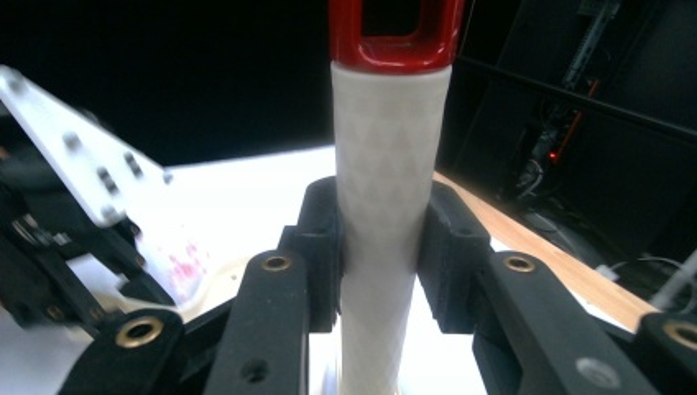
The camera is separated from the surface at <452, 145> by 139.3 centimetres.
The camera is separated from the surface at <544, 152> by 170.4 centimetres.
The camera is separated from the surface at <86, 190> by 16.2 centimetres.
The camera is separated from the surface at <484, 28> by 121.8 centimetres.
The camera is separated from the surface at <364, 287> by 9.4 centimetres.
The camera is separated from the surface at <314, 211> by 8.6 centimetres.
